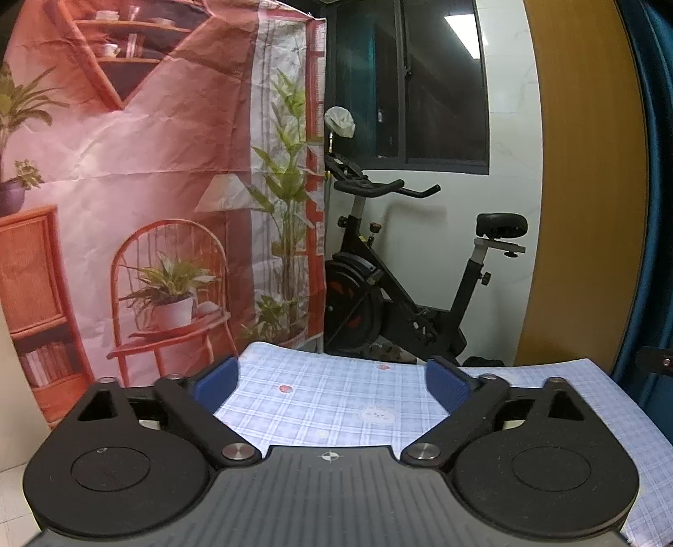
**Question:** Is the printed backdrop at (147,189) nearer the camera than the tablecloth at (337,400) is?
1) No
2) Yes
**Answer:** 1

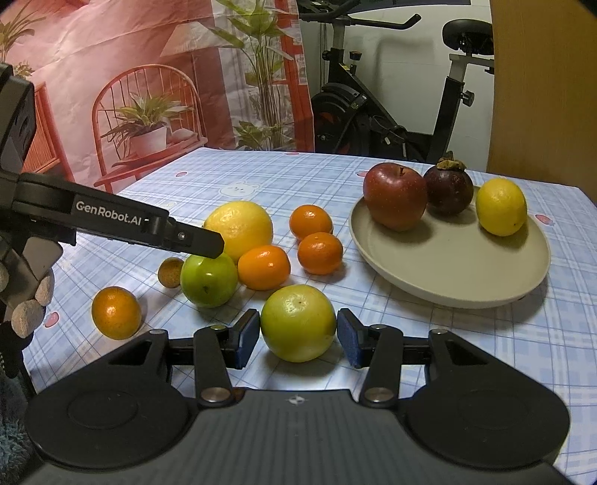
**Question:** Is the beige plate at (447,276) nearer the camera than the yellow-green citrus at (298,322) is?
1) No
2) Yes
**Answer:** 1

